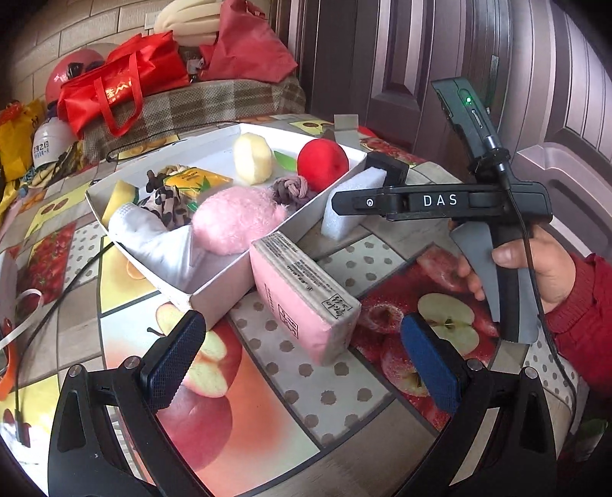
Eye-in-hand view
Say the depth of pixel x=254, y=195. Answer: ~18.4 cm.
How far into the scene is the tissue pack at x=306, y=298, counting from the camera? Answer: ~10.7 cm.
Is the distance from the camera to pixel x=185, y=265 smaller than the distance from the camera to pixel x=397, y=150? Answer yes or no. Answer: Yes.
Which has the larger depth value, pixel x=192, y=368 or pixel x=406, y=62? Answer: Pixel x=406, y=62.
Estimate the camera's range to pixel x=399, y=291. Answer: ~17.8 cm.
Pixel x=318, y=288 closer than 5.1 cm to the lens? Answer yes or no. Answer: No.
I'd like to know the distance between the tissue pack at x=306, y=298 and pixel x=192, y=368. Answer: ~8.6 cm.
